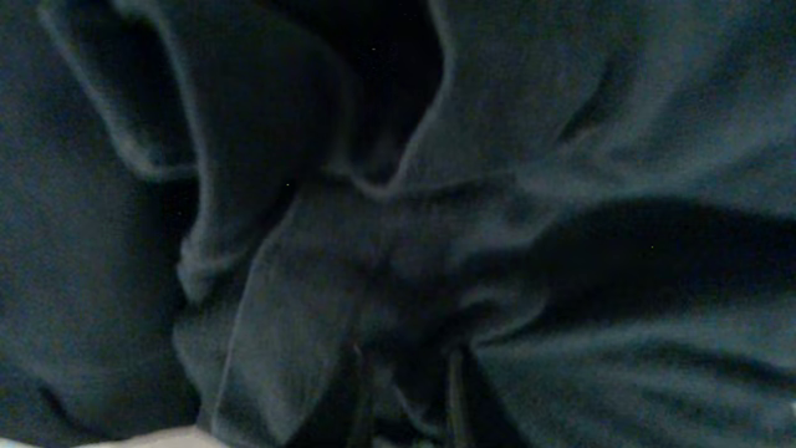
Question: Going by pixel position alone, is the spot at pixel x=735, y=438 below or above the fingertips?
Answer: below

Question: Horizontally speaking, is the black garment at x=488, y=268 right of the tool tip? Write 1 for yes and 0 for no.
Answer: 1

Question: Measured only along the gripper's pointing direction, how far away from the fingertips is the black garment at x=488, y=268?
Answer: 3.0 cm

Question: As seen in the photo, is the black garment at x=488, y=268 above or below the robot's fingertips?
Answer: above

